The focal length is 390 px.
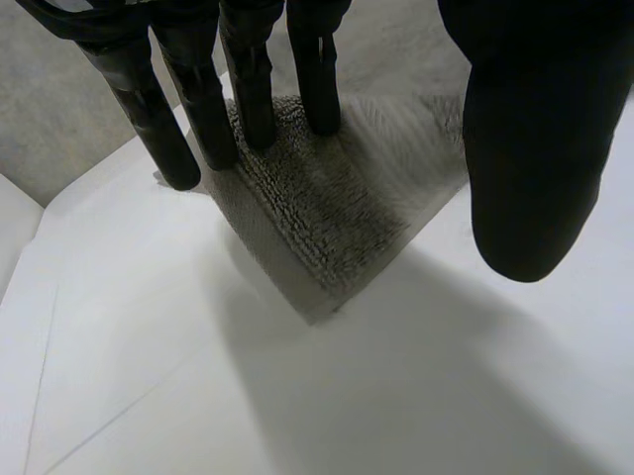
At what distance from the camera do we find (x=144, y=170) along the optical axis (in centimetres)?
47.6

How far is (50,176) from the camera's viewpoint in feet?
1.980

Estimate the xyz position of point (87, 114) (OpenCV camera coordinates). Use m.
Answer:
(-0.352, -0.194, 0.589)

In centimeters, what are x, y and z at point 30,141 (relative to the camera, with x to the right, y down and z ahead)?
(-42.8, -14.9, 57.3)

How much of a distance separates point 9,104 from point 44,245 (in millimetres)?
249

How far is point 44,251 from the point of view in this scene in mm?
435

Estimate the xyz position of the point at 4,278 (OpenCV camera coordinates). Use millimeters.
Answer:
(-342, 41, 420)

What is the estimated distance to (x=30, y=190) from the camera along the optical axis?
1.960ft

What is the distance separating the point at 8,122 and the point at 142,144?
18.9 cm

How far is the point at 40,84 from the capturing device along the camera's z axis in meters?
0.549

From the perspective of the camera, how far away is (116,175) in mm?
520

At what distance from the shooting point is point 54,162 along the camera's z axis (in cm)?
59.9

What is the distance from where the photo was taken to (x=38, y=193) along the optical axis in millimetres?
604

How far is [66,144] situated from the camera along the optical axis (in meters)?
0.595
